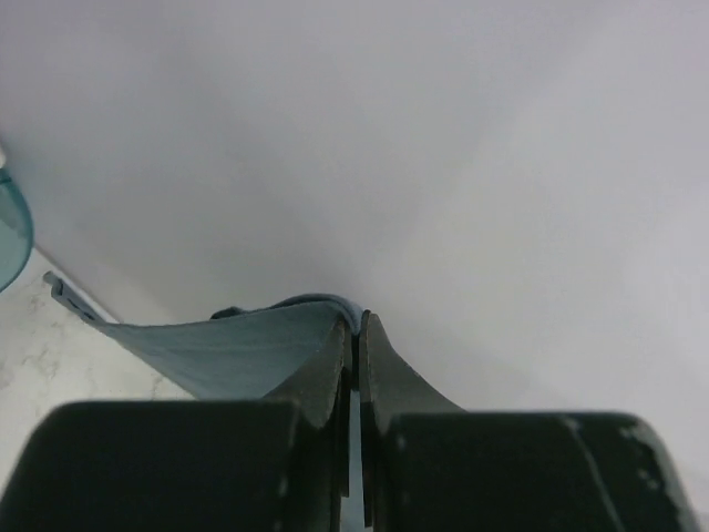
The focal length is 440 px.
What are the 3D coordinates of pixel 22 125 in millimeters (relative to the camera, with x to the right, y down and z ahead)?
(-307, -129, 390)

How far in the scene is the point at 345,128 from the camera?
0.344m

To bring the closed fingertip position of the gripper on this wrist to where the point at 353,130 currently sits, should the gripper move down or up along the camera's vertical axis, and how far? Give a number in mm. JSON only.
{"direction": "up", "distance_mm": 127}

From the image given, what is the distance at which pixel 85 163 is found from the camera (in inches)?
16.15

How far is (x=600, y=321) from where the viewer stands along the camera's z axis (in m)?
0.454

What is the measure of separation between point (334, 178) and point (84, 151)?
0.774ft

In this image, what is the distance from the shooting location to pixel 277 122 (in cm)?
35.0

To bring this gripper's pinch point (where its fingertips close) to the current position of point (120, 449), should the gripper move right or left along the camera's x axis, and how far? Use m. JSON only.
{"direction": "left", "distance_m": 0.017}

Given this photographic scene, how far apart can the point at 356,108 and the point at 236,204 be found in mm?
157

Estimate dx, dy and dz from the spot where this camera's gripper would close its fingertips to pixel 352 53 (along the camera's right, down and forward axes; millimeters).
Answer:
(-4, -168, 154)

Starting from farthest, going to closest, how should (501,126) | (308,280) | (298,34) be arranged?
1. (308,280)
2. (501,126)
3. (298,34)

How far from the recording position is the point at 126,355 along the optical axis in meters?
0.592

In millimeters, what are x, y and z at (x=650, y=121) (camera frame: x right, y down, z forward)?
(204, -103, 302)

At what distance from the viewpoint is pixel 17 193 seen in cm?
42.1

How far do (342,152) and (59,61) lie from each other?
235 mm

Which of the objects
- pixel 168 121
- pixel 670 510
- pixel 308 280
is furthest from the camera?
pixel 308 280

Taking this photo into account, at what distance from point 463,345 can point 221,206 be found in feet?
1.030

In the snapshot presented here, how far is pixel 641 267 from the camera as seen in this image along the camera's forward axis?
395 mm

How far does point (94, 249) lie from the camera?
49.8 cm

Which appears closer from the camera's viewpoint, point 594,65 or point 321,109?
point 594,65

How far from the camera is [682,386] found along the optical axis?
50.8cm

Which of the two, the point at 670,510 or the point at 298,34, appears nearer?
the point at 670,510

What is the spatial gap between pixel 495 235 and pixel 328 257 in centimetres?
16.6

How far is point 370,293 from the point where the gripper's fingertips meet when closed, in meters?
0.328

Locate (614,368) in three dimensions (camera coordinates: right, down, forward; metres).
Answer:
(0.298, 0.118, 0.505)

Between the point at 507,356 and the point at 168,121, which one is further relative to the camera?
the point at 507,356

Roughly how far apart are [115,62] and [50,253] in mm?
292
